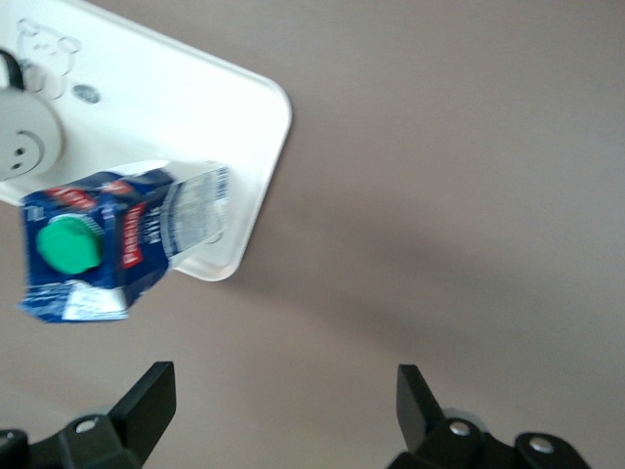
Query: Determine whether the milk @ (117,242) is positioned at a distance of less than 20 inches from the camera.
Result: yes
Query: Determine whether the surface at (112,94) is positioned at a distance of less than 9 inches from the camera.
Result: no
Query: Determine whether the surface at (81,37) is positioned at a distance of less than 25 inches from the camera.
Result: yes
